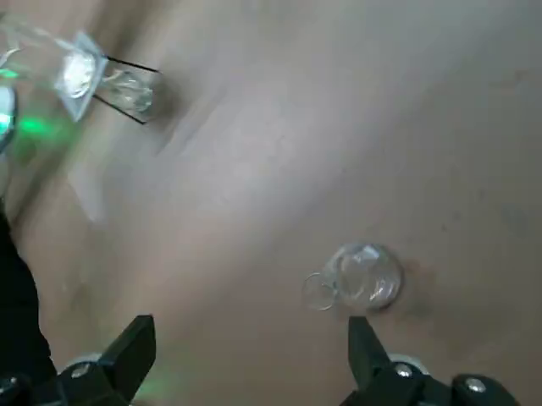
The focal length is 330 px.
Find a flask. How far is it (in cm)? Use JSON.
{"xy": [360, 276], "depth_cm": 43.1}
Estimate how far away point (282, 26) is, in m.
0.525
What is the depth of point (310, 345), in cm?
46.0
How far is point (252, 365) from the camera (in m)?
0.506
